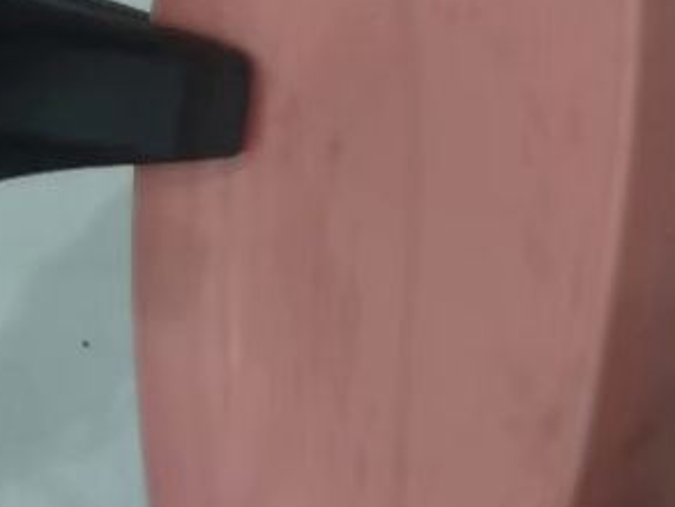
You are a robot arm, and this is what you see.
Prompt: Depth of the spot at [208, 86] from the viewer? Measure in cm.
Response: approx. 27.0 cm

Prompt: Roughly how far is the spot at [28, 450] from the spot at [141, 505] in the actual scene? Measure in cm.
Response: approx. 7.6 cm

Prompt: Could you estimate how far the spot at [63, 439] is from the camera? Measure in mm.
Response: approx. 514 mm

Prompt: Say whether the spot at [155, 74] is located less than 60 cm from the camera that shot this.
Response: yep

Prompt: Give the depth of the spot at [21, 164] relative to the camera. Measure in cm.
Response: approx. 27.3 cm

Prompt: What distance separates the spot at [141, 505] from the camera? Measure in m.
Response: approx. 0.472 m

